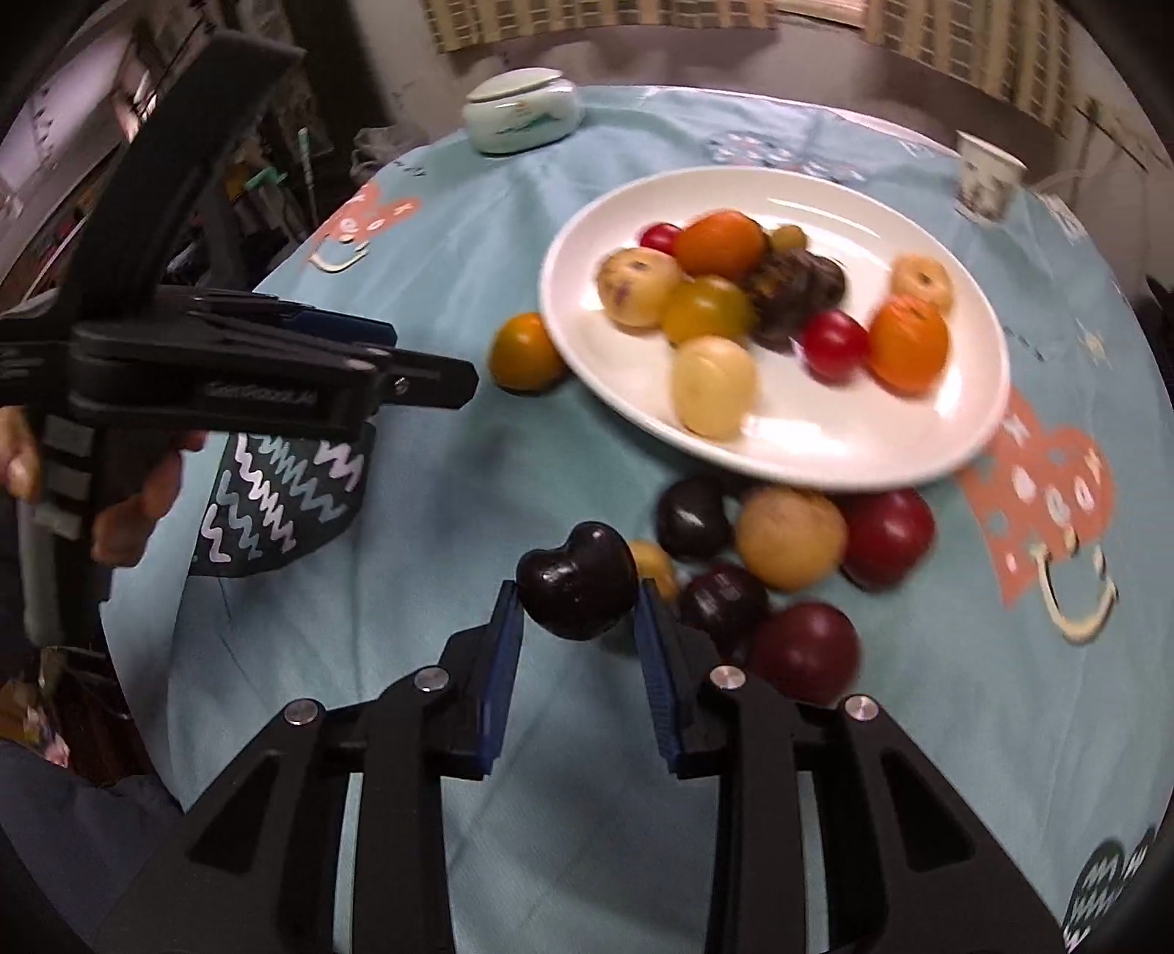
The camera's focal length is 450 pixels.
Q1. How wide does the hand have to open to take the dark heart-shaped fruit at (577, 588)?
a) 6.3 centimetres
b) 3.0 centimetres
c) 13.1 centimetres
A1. b

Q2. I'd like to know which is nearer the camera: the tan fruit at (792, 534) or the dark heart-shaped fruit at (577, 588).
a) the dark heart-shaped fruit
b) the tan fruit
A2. a

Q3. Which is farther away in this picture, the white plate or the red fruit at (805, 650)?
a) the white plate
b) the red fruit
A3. a

